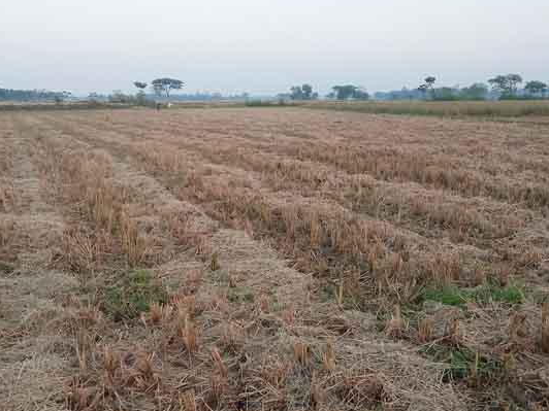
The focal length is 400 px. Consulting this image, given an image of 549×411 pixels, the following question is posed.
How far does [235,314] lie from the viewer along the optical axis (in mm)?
3450

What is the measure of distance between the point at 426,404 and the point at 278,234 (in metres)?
3.26

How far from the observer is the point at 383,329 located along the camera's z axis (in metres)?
3.27

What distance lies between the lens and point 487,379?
8.81ft

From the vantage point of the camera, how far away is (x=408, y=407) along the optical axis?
2.46 m

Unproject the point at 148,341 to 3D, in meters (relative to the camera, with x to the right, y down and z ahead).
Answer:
(-0.96, 1.03, 3.07)

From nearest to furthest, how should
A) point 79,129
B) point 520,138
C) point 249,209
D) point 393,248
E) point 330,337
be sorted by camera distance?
point 330,337, point 393,248, point 249,209, point 520,138, point 79,129

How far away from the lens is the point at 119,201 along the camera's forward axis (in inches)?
277

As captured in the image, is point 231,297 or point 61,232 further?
point 61,232

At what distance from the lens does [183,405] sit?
7.93ft

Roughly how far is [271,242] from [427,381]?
111 inches

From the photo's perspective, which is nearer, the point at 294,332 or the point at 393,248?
the point at 294,332

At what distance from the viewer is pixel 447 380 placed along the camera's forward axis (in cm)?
271

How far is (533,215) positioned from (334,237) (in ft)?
10.7

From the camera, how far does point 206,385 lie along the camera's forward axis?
103 inches

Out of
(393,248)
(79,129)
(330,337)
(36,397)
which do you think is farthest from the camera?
(79,129)

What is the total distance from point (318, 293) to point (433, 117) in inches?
1163

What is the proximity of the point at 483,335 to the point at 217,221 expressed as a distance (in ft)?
12.6

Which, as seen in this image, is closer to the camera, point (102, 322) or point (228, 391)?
point (228, 391)

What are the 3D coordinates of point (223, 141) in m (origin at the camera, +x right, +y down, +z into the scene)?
(-1.98, -2.47, 15.59)

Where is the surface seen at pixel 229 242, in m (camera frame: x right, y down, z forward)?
(-0.57, 0.47, 5.16)

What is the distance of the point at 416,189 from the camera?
7.75 m

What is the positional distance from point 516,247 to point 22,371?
514cm
